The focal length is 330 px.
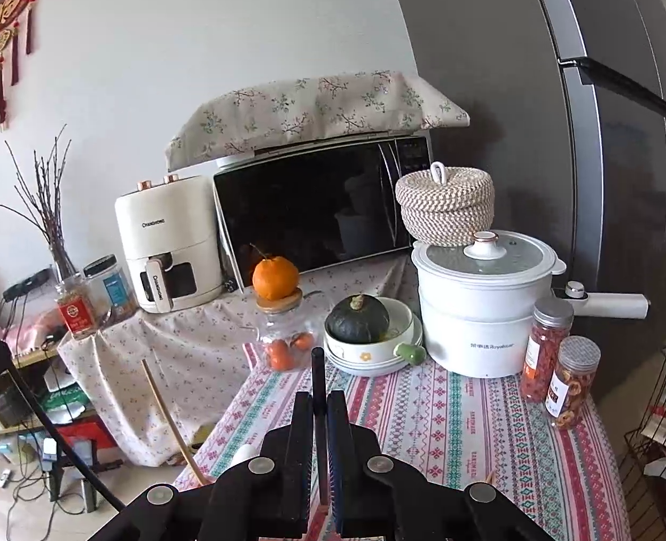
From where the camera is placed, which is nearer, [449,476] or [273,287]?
[449,476]

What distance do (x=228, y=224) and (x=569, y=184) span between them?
65.8cm

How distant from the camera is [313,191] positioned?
63.3 cm

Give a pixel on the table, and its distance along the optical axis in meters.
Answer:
[480, 449], 0.341 meters

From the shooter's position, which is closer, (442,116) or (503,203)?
(442,116)

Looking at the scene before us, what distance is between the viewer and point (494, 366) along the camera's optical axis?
428 mm

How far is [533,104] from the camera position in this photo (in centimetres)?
50.9

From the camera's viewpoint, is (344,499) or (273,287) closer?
(344,499)

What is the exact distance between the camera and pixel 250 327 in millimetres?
726

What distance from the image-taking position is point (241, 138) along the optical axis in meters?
0.536

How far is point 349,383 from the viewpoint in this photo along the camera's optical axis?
0.512 meters

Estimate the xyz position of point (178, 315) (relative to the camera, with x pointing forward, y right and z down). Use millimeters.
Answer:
(681, -350, 94)

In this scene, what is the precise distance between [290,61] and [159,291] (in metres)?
0.720

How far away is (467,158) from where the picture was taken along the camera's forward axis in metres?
0.774

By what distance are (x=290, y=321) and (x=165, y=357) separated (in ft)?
1.196

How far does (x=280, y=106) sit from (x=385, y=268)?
42.3cm

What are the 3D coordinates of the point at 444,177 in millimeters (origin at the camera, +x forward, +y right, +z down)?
(520, 187, -162)

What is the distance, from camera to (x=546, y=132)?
50.7 centimetres
